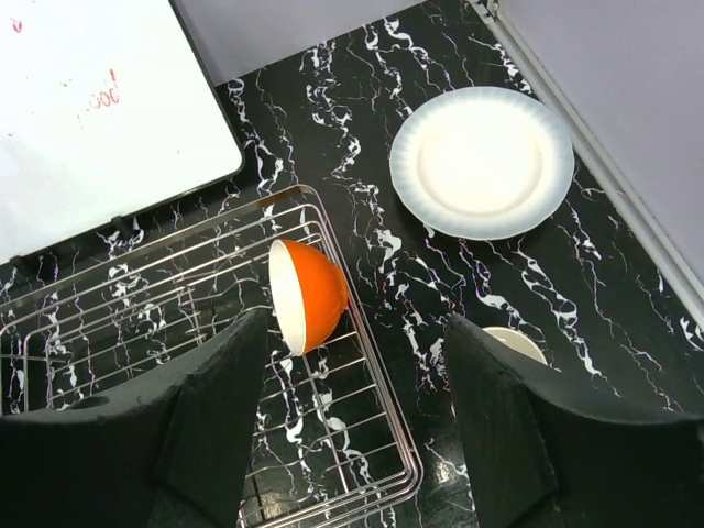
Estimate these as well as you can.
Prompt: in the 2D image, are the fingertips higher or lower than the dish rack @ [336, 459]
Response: higher

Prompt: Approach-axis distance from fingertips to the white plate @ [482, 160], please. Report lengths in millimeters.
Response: around 361 mm

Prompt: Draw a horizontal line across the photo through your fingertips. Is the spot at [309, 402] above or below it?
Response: below

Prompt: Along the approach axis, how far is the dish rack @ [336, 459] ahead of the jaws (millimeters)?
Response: around 56 mm

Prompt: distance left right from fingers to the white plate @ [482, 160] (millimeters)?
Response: right by 158 mm

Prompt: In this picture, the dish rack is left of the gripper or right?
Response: left

